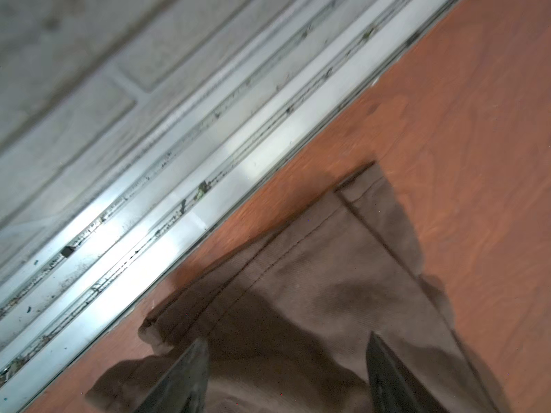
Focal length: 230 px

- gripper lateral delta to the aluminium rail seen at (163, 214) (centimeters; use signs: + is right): -10
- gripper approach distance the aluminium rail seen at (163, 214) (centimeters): 11
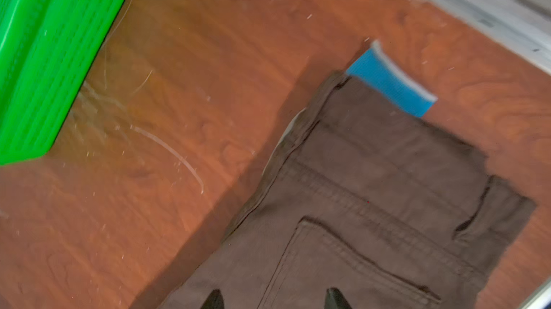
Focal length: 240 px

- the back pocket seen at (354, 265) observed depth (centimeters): 20
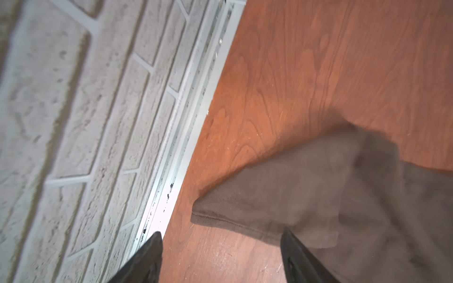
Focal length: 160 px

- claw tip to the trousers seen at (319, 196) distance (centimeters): 21
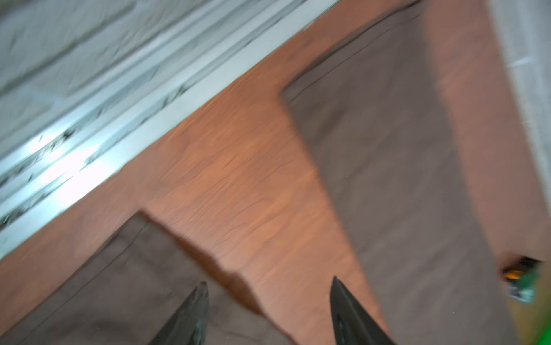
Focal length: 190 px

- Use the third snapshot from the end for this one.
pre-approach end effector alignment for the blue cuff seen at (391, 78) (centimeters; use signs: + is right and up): [10, 6]
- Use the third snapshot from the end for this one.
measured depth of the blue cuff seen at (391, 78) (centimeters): 21
